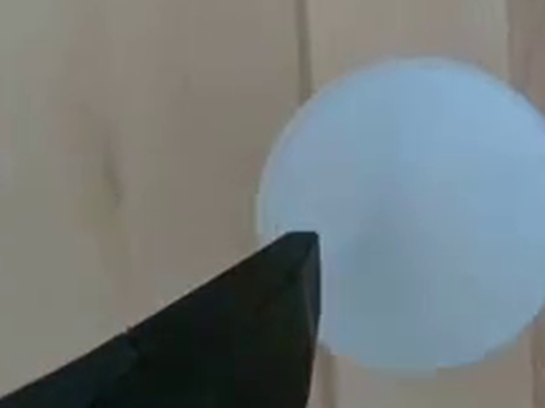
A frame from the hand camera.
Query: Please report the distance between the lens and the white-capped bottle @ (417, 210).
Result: 114 mm
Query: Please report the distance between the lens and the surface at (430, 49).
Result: 176 mm
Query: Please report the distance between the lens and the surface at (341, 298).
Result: 117 mm
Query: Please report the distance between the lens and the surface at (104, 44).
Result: 189 mm
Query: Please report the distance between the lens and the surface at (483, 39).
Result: 174 mm
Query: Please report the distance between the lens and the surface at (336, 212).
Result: 116 mm
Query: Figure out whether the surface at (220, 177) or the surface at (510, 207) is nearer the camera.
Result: The surface at (510, 207)
